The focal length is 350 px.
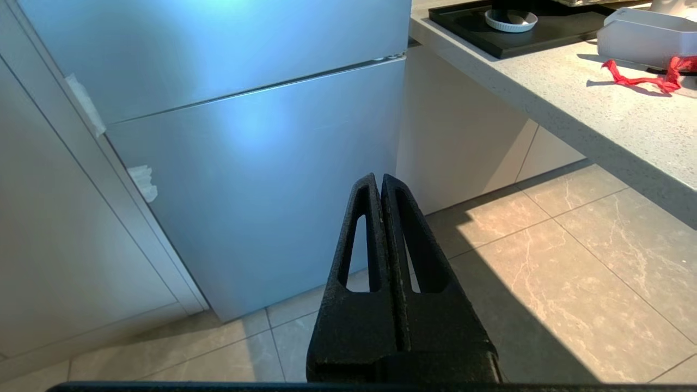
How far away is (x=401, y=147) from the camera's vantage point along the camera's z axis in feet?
3.504

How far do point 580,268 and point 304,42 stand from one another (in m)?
1.227

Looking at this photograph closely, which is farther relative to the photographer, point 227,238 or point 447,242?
point 447,242

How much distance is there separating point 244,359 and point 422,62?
0.997 metres

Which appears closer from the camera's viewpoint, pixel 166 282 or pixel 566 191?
pixel 166 282

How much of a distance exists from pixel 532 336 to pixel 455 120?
716mm

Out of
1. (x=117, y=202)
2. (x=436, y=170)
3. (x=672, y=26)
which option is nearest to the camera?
(x=672, y=26)

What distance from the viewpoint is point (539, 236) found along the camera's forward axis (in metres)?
1.394

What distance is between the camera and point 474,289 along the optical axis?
1237mm

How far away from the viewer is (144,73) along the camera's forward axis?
23.82 inches

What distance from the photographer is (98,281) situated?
95.6 centimetres

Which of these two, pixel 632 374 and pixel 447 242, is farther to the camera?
pixel 447 242

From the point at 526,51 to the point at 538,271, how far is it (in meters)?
0.892

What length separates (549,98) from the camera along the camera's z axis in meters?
0.549

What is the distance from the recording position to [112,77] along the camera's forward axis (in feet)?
1.939

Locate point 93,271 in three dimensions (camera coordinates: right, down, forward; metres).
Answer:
(-0.668, 0.207, 0.928)

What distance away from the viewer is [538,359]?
42.26 inches

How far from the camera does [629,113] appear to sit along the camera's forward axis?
0.515 m

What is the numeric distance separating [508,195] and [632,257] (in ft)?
1.578

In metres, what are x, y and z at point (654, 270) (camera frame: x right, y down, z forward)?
(1.074, 0.279, 1.274)

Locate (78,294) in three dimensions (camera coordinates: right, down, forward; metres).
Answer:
(-0.728, 0.275, 0.957)

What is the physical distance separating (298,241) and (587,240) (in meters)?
1.104

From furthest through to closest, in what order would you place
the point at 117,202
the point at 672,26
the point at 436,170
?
the point at 436,170, the point at 117,202, the point at 672,26
